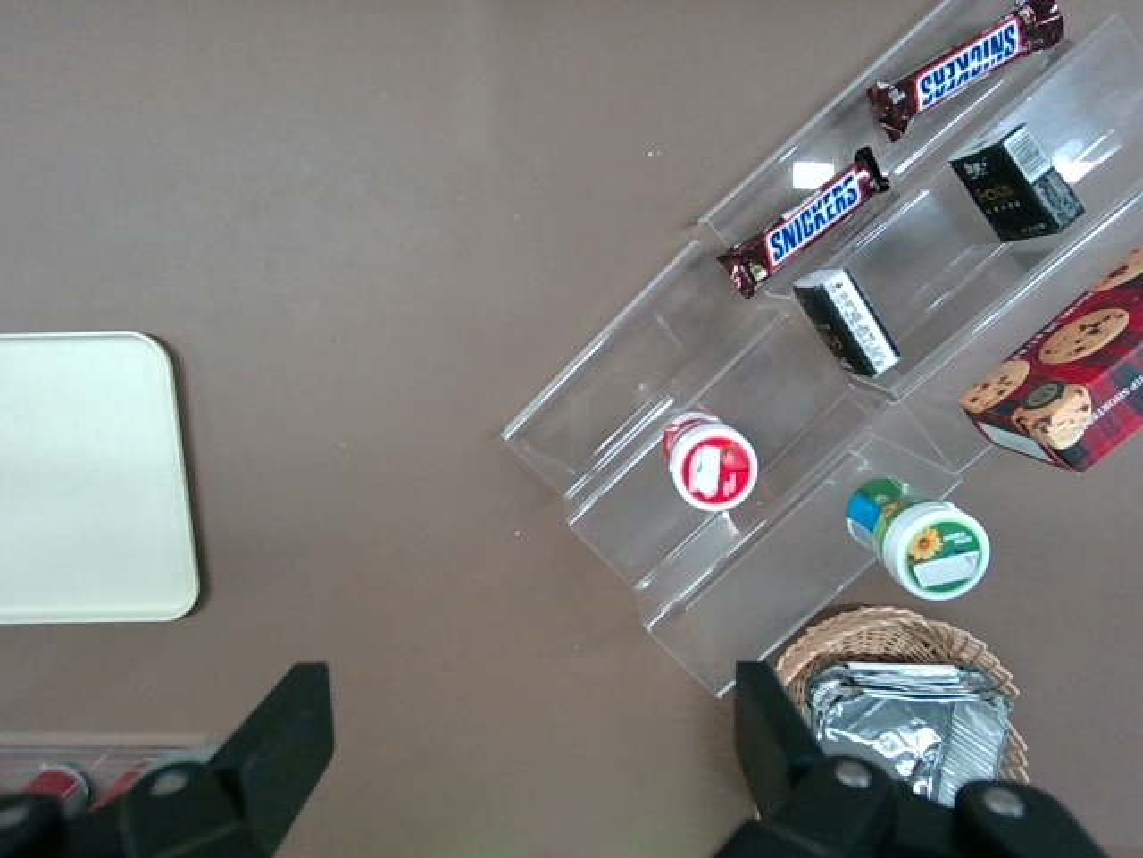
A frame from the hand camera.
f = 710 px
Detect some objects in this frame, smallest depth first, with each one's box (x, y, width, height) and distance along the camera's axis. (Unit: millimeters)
- white green-lidded jar: [847, 477, 144, 124]; 371 mm
- white red-lidded container: [663, 411, 96, 100]; 416 mm
- chocolate candy bar: [793, 270, 107, 107]; 420 mm
- chocolate candy bar: [720, 147, 169, 152]; 501 mm
- clear acrylic organizer: [504, 0, 639, 694]; 539 mm
- wicker basket: [777, 608, 252, 175]; 624 mm

